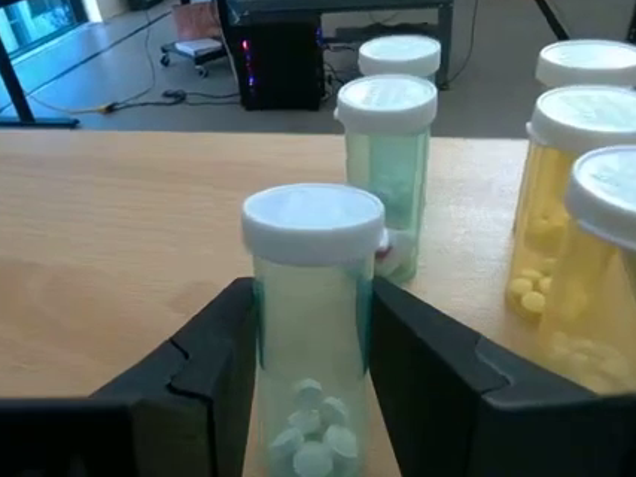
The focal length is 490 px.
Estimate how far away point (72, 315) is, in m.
0.163
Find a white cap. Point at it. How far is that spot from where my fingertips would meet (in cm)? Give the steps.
Where the fingertips would meet: at (317, 295), depth ≈ 10.9 cm
White cap: at (312, 222), depth ≈ 8.9 cm
Forward = object depth − fingertip depth = 8.9 − 10.9 = -2.0 cm
Right of the fingertips ≈ -0.3 cm
Down from the fingertips ≈ -1.7 cm
Distance = √(forward² + right² + down²) = √((-2.0)² + (-0.3)² + (-1.7)²) = 2.6 cm
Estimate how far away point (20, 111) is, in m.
2.968
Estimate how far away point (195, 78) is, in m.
3.287
